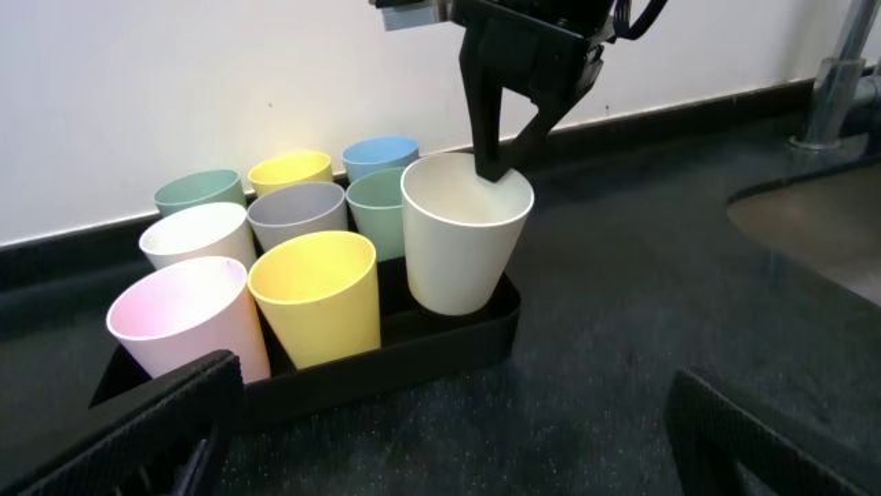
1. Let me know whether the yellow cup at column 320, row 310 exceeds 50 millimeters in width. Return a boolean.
true
